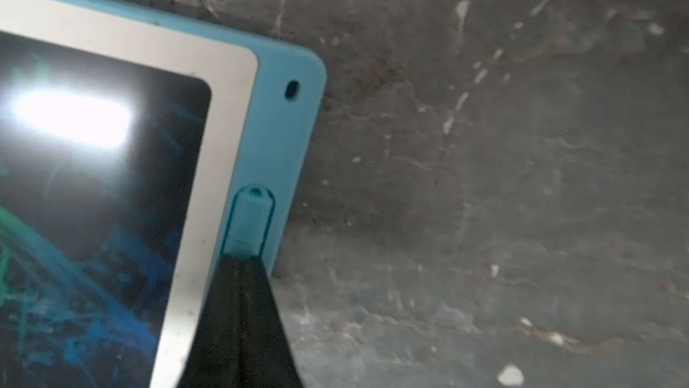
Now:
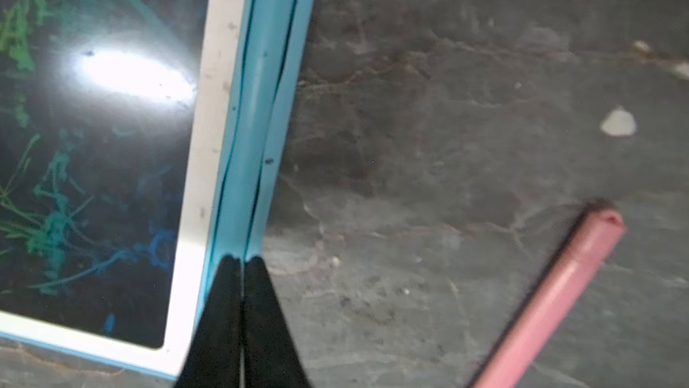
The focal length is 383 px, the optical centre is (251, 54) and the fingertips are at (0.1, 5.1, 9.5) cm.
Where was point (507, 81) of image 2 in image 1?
[425, 345]
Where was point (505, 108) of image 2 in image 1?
[424, 365]
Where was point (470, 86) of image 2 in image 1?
[395, 349]
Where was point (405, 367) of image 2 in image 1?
out of view
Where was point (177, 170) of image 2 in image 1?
out of view
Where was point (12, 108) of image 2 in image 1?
out of view
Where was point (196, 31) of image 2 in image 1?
[157, 315]
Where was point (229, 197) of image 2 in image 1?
out of view
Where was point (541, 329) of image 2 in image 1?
out of view
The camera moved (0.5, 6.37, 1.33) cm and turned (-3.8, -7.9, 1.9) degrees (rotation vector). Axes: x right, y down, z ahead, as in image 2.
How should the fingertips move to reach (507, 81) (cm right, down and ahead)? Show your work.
In image 1: (425, 345)
Lens distortion: small
With the camera's turn undone = (425, 345) rotated by (3.8, 7.9, -1.9) degrees = (493, 320)
Disparity in y = 320 - 81 = 239 px
Pixels from centre = 320 - 54 = 266 px
Depth = (focal length * move down - pixels from centre * move ahead) / disparity = (383 * 6.37 - 266 * 1.33) / 239 = (2439.71 - 353.78) / 239 = 2085.93 / 239 = 8.7 cm
Right of the camera = (x - centre x) * depth / focal length = (507 - 251) * 8.7 / 383 = 5.8 cm
Down from the camera = (y - centre y) * depth / focal length = (81 - 54) * 8.7 / 383 = 0.6 cm
Offset = (right, down, depth) - fingertips = (5.8, 0.6, 8.7) - (0.1, 5.1, 9.5) = (5.7, -4.5, -0.8) cm
If I closed now, would that point be between the fingertips? no
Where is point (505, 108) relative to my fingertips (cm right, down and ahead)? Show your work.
In image 1: (424, 365)
Lens distortion: small
With the camera's turn undone = (424, 365) rotated by (3.8, 7.9, -1.9) degrees = (492, 339)
Disparity in y = 339 - 108 = 231 px
Pixels from centre = 339 - 54 = 285 px
Depth = (focal length * move down - pixels from centre * move ahead) / disparity = (383 * 6.37 - 285 * 1.33) / 231 = (2439.71 - 379.05) / 231 = 2060.66 / 231 = 8.9 cm
Right of the camera = (x - centre x) * depth / focal length = (505 - 251) * 8.9 / 383 = 5.9 cm
Down from the camera = (y - centre y) * depth / focal length = (108 - 54) * 8.9 / 383 = 1.3 cm
Offset = (right, down, depth) - fingertips = (5.9, 1.3, 8.9) - (0.1, 5.1, 9.5) = (5.8, -3.8, -0.6) cm
If I closed now, would that point be between the fingertips? no
